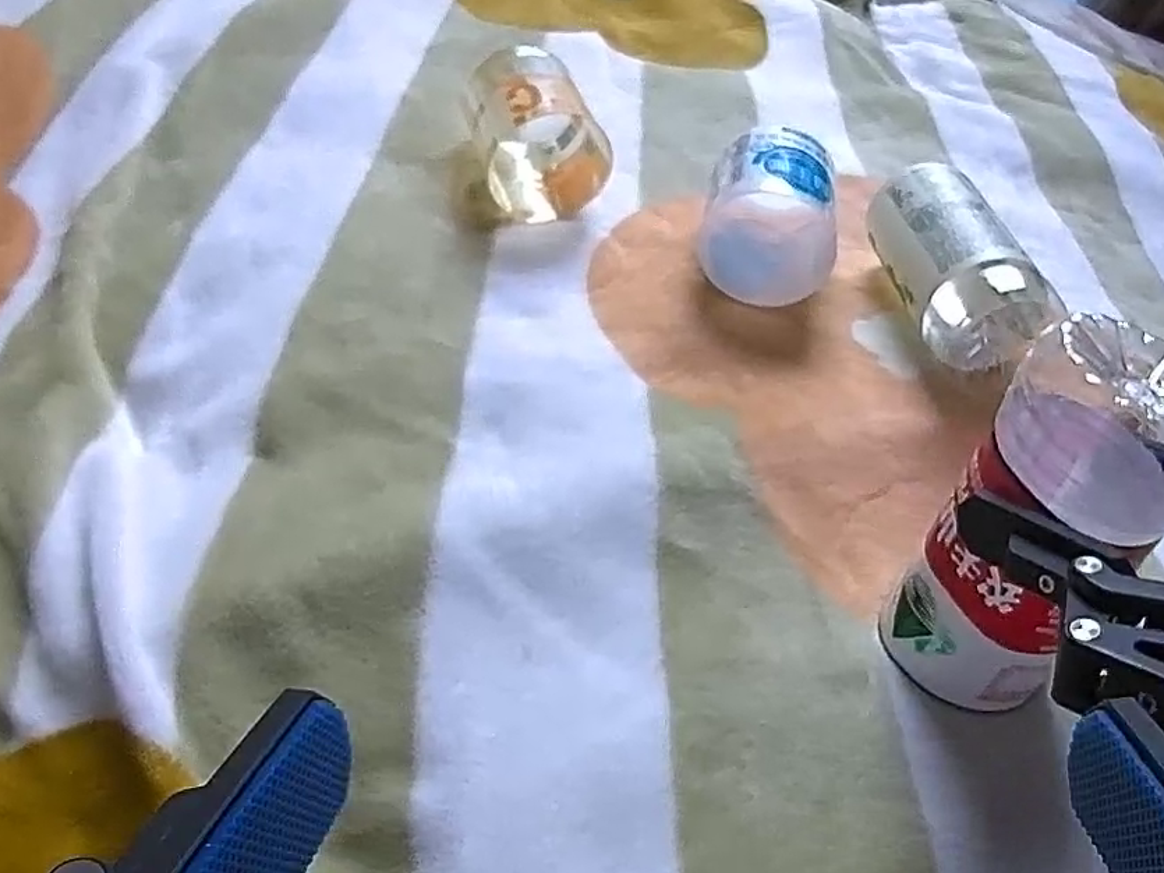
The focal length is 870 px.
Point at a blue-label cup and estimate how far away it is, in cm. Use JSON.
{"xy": [770, 232], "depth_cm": 35.4}
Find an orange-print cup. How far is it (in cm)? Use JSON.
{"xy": [533, 152], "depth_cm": 36.8}
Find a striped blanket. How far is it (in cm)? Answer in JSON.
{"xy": [16, 384], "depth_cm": 24.5}
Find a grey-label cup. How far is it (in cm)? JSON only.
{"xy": [954, 258], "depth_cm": 35.7}
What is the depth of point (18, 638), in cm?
18.8
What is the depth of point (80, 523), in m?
0.22
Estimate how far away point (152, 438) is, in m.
0.25
